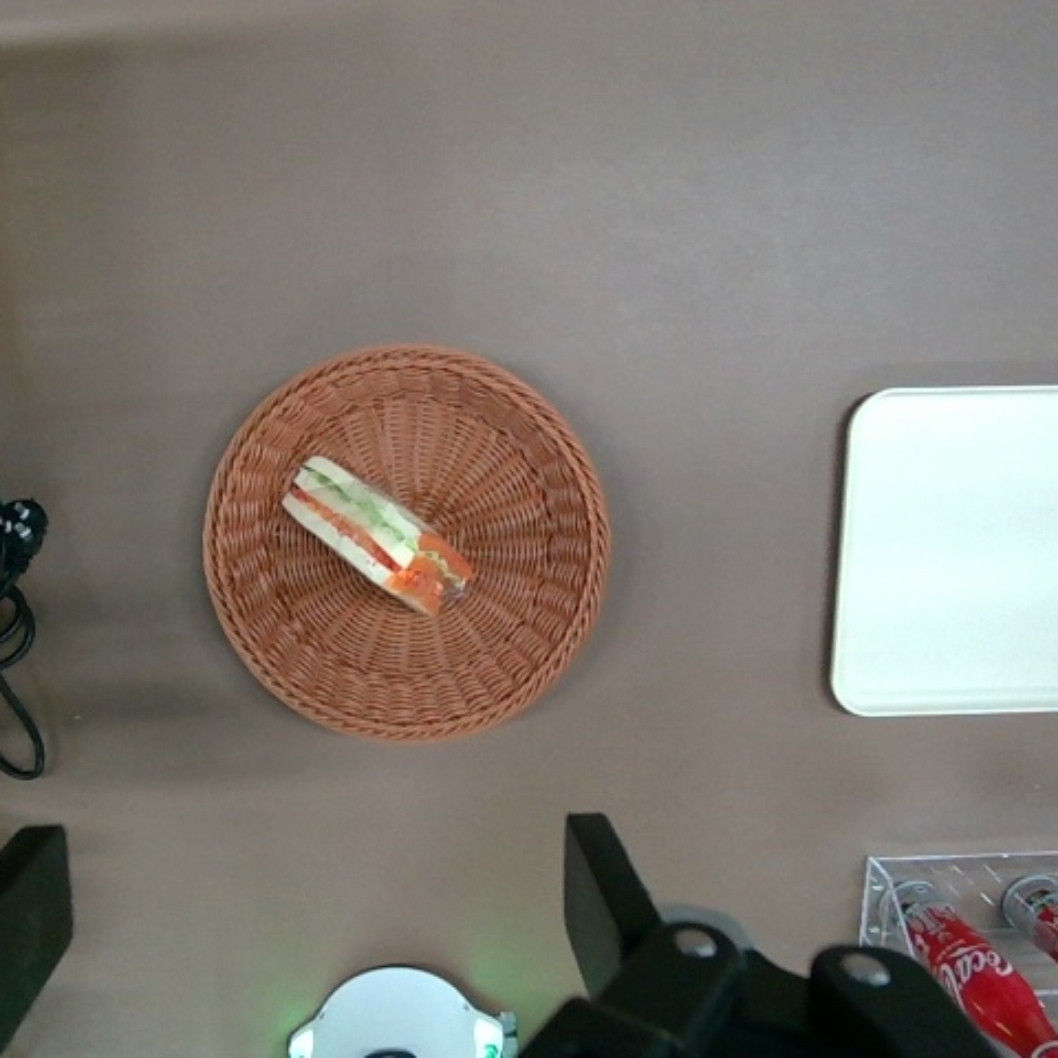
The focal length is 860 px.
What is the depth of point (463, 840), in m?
0.725
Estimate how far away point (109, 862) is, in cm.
72.6
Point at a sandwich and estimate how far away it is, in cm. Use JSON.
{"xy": [382, 534], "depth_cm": 56.1}
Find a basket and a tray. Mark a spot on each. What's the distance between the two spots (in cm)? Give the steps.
Basket: at (499, 640), depth ≈ 67.0 cm
Tray: at (995, 552), depth ≈ 67.6 cm
Offset across the image ≈ 40.2 cm
Depth offset = 67.6 - 67.0 = 0.6 cm
Distance = √(offset across the image² + depth offset²) = √(40.2² + 0.6²) = 40.2 cm
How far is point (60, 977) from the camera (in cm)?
74.6
